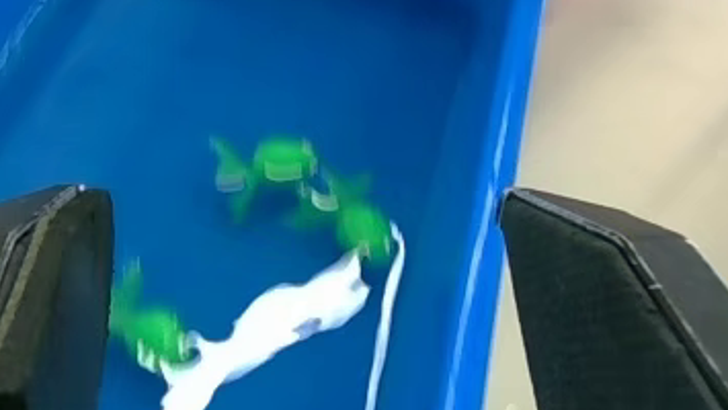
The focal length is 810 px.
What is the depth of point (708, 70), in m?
0.347
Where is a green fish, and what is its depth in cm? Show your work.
Pixel: (150, 333)
Edge pixels: (121, 340), (163, 310)
Size in the image = √((163 − 121)² + (340 − 310)²) = 52 px
Real size ≈ 1.4 cm
Depth = focal length × real size ÷ size in the image = 810 × 1.4 ÷ 52 = 21.8 cm
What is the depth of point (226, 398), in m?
0.214
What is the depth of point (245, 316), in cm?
22.8
